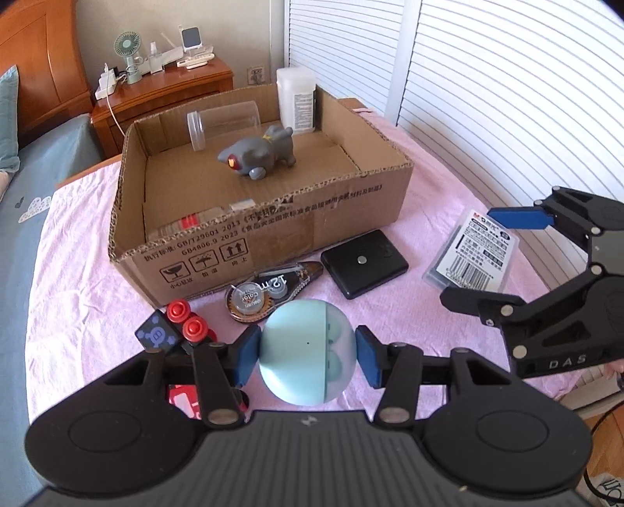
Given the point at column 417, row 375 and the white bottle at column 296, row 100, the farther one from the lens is the white bottle at column 296, row 100.
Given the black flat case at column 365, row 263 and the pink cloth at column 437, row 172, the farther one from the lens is the pink cloth.
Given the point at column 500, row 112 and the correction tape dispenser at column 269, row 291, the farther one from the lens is the point at column 500, row 112.
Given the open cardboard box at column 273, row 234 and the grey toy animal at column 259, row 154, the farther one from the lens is the grey toy animal.
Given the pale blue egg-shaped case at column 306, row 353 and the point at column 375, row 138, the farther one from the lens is the point at column 375, row 138.
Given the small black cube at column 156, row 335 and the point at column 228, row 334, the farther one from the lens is the point at column 228, row 334.
